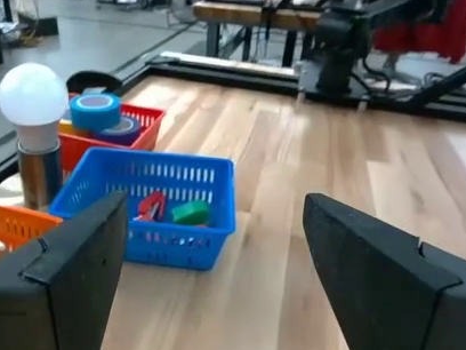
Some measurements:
The Euclidean distance from the gripper fingertips to the blue roll located at (96, 113) is fourteen inches.
